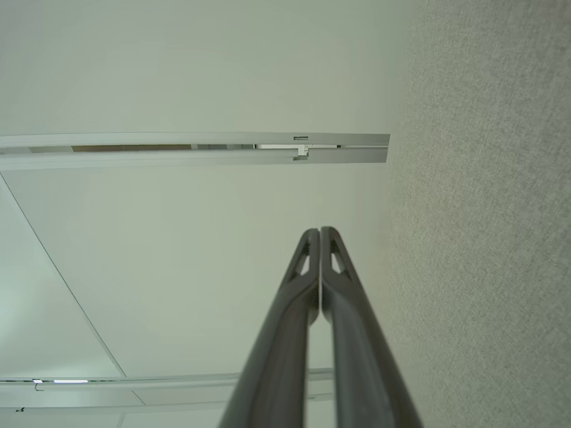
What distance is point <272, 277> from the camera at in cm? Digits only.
94.8
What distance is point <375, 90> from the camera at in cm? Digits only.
65.1
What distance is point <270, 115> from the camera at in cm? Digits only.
69.3
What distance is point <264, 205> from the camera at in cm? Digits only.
81.4
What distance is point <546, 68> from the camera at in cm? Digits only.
13.8
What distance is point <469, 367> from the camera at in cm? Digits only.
20.5
